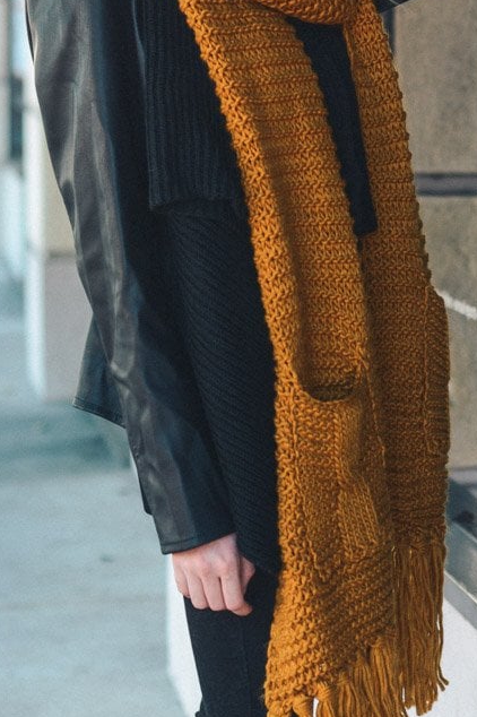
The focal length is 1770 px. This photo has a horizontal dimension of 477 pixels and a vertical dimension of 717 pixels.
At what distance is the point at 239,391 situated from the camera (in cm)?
222

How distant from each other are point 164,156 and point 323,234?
0.23 metres

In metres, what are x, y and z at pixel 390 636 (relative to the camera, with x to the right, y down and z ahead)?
(0.21, 0.37, 2.39)

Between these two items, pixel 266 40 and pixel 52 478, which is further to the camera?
pixel 52 478

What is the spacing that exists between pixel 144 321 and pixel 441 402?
544 millimetres

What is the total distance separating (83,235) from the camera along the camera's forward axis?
2.26m

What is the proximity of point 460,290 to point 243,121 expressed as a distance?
68.2 inches

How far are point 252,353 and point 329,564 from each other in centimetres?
29

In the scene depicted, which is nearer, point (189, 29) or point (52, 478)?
point (189, 29)

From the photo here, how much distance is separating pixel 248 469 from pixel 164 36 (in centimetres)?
55

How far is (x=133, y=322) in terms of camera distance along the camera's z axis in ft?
7.27

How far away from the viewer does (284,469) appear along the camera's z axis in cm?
223

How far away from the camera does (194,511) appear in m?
2.23

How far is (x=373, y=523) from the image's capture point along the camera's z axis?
2304 mm

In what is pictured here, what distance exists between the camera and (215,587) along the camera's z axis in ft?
7.45

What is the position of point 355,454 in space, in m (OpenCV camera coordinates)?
(0.15, 0.12, 2.25)

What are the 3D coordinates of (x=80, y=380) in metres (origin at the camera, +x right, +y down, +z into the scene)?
(-0.22, 0.03, 2.46)

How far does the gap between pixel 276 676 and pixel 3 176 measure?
44.2ft

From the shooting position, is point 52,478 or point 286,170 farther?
point 52,478

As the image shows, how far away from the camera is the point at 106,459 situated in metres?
7.57

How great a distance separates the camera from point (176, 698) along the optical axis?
474cm
